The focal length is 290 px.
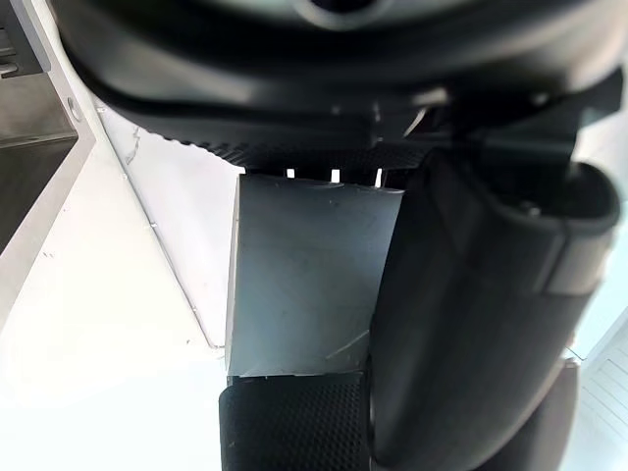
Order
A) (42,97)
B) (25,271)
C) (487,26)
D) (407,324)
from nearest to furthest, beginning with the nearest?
(487,26), (407,324), (25,271), (42,97)

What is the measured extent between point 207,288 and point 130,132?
412 mm

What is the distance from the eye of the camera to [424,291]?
0.056 meters

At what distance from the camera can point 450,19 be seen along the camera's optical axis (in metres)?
0.038

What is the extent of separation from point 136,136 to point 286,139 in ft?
2.005

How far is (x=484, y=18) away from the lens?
3.8 centimetres

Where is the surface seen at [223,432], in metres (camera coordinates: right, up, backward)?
(-0.031, -0.054, -0.086)

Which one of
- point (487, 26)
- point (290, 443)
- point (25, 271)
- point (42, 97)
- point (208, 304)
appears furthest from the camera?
point (208, 304)

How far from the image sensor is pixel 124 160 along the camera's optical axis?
1.770ft

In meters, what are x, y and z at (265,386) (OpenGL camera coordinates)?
(-0.020, -0.043, -0.093)

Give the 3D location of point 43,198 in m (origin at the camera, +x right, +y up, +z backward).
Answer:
(-0.244, 0.045, -0.249)

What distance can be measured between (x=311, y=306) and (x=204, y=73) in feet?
0.218

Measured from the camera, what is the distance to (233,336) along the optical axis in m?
0.090

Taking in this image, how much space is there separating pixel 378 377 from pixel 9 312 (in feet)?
0.711

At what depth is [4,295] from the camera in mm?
164

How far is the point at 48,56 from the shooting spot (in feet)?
1.138

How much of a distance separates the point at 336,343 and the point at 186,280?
74.5 centimetres

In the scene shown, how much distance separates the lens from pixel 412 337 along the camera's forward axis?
6.0 centimetres

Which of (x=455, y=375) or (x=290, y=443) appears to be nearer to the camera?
(x=455, y=375)

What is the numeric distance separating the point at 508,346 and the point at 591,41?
46mm

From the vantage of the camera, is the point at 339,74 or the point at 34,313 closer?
the point at 339,74

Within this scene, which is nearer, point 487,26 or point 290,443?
point 487,26

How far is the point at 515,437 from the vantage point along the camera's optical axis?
0.067 meters
